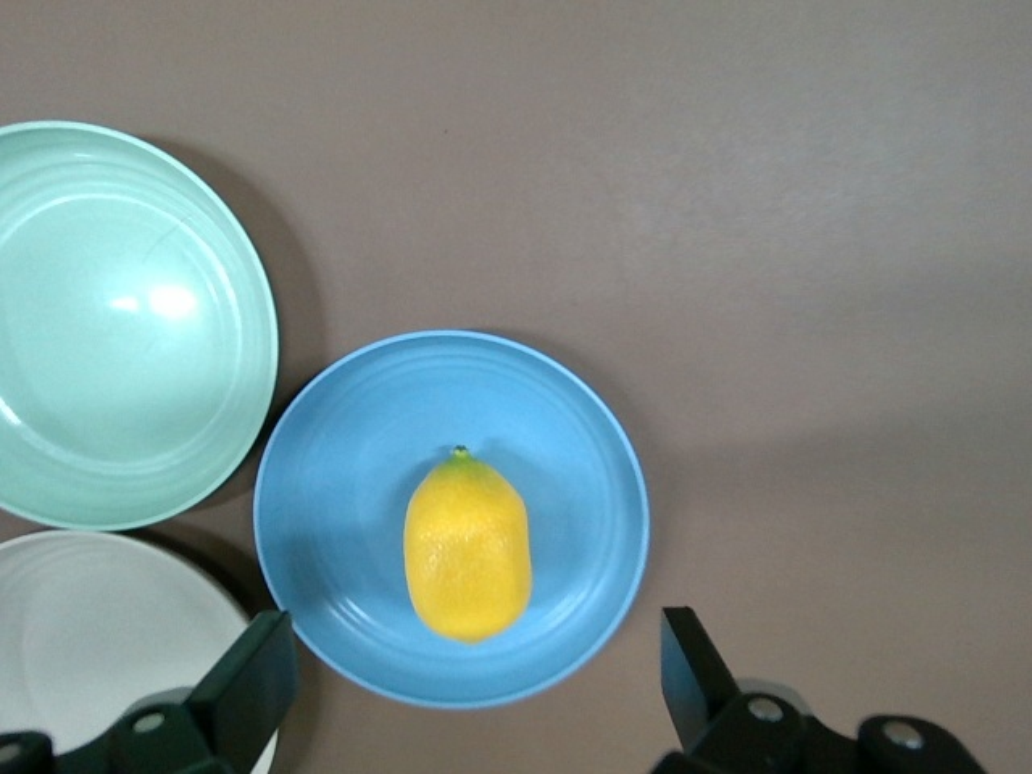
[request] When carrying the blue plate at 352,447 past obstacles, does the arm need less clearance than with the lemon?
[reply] no
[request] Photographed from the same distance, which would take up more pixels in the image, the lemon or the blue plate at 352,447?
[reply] the blue plate
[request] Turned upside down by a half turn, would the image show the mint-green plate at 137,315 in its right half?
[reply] yes
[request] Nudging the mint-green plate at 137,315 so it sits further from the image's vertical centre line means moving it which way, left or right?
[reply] left
